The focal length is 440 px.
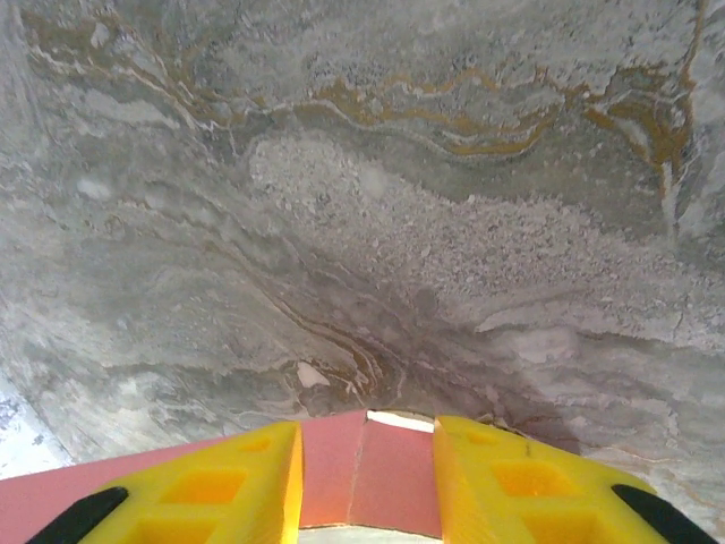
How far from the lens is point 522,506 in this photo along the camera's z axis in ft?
0.197

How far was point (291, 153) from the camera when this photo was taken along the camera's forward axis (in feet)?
0.624

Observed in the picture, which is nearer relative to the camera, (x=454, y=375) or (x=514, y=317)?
(x=514, y=317)

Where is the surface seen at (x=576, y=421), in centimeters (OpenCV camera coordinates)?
(8.8, 6.1, 18.2)

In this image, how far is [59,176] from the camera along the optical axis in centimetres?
28.8

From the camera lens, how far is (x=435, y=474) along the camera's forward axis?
0.093 metres

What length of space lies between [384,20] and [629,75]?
0.077 m

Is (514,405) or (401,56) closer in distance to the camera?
(401,56)

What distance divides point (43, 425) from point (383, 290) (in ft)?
2.100

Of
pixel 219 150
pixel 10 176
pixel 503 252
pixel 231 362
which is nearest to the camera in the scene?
pixel 503 252

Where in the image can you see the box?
(367, 476)

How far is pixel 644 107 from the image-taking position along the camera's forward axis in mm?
124

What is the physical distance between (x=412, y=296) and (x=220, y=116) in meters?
0.119

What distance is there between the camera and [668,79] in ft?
0.389

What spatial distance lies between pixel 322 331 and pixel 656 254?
0.152m

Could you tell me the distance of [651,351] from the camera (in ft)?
0.504

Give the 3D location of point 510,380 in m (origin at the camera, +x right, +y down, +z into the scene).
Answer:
(0.062, 0.046, 0.188)

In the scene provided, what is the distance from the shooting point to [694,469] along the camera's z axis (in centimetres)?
16.6
